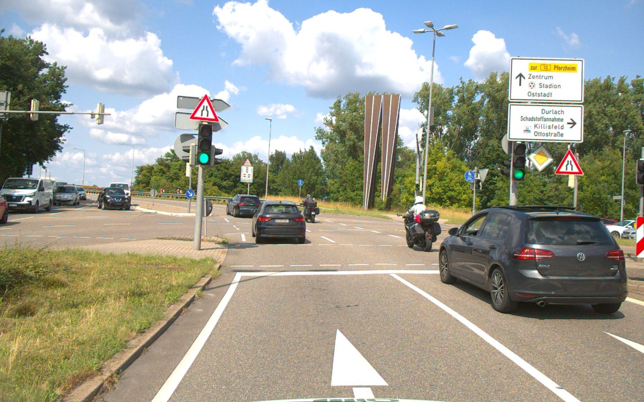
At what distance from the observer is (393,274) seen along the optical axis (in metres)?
11.3

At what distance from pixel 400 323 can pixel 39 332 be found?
409cm

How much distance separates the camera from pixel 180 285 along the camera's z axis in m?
8.95

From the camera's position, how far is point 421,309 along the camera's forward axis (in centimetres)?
765

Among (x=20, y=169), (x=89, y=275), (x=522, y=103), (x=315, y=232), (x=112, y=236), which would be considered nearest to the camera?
(x=89, y=275)

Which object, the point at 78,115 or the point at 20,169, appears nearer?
the point at 78,115

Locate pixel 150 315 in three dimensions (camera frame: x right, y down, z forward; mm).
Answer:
(-2115, 1348, 6494)

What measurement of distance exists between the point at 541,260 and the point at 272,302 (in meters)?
3.88

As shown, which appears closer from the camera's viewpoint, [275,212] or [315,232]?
[275,212]

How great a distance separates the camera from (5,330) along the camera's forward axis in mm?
5440

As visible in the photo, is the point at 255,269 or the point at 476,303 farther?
the point at 255,269

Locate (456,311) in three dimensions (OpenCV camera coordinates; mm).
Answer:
(1827, 1525, 7645)

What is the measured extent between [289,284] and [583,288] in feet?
16.5

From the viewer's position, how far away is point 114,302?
7146 millimetres

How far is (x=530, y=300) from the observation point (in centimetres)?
702

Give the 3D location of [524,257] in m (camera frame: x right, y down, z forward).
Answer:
(2.63, 0.76, 7.22)

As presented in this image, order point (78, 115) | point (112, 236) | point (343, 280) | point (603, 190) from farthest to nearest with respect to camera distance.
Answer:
point (603, 190), point (78, 115), point (112, 236), point (343, 280)

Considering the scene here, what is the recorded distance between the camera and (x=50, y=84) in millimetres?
46777

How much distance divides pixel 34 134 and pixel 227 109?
29.6 m

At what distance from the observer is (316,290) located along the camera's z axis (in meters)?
9.31

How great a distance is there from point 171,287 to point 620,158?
3288 inches

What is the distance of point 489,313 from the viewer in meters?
7.52

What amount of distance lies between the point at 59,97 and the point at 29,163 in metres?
7.74
